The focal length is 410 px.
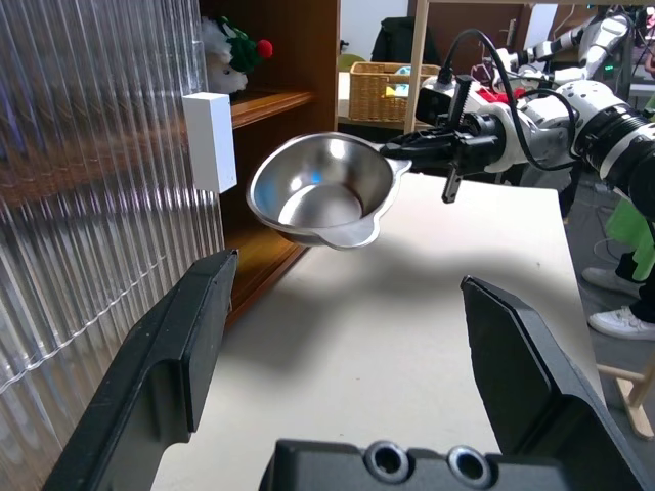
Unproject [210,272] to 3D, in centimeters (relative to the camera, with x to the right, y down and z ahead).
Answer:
(-2.6, 0.6, 8.8)

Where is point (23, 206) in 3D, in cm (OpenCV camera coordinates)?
(-11.8, -1.5, 15.4)

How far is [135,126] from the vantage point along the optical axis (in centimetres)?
19.5

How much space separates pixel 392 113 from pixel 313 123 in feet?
1.979

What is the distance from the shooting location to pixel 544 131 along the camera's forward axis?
0.374 m

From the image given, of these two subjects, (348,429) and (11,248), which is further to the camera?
(348,429)

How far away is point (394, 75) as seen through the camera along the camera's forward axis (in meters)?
0.925

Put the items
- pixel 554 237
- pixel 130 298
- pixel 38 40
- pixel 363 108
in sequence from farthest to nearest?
pixel 363 108, pixel 554 237, pixel 130 298, pixel 38 40

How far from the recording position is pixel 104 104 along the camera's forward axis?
0.176 m

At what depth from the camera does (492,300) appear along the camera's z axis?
9.2 cm

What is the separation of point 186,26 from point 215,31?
0.109 m

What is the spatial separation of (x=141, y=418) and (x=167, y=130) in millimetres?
185

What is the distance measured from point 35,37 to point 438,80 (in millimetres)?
375

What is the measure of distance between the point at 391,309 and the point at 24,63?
1.015ft

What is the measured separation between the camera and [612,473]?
0.061m

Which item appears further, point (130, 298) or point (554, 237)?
point (554, 237)

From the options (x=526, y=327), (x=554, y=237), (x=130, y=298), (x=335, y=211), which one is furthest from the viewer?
(x=554, y=237)

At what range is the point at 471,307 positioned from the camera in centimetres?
10.4

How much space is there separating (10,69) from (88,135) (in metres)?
0.037

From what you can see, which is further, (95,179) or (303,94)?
(303,94)

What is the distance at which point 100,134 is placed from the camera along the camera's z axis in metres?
0.178

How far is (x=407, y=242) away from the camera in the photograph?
47.6 cm

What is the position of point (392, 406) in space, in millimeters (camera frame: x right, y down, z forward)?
(45, 110, 275)
